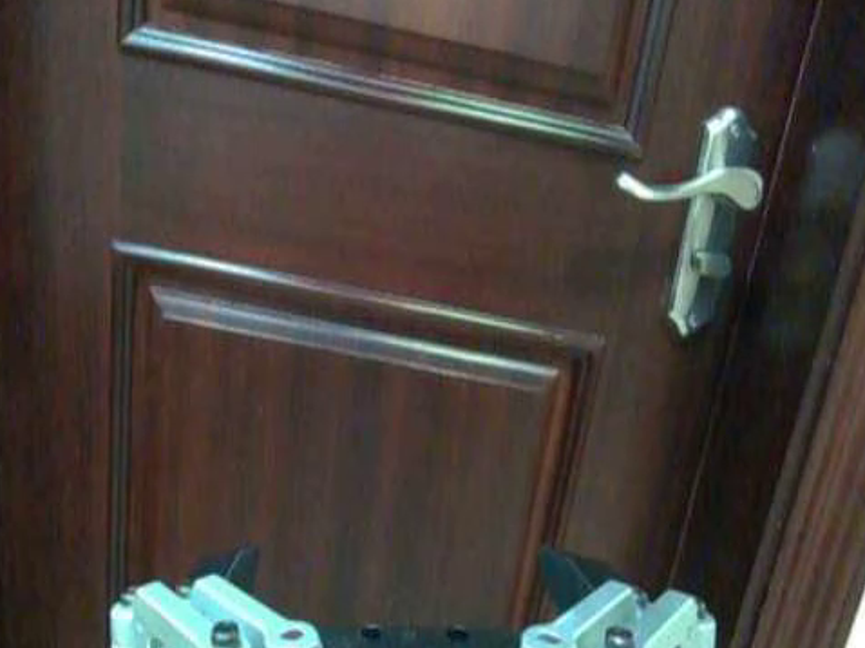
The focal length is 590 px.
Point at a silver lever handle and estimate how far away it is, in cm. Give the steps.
Position in the image: (735, 181)
Endpoints: (621, 188), (762, 188)
Apparent size = 762 − 621 = 141 px
Real size ≈ 11.4 cm
Depth = focal length × real size / apparent size = 590 × 11.4 / 141 = 47.7 cm
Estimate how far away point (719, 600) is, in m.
0.517
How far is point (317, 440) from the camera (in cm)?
57.2
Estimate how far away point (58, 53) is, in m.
0.488
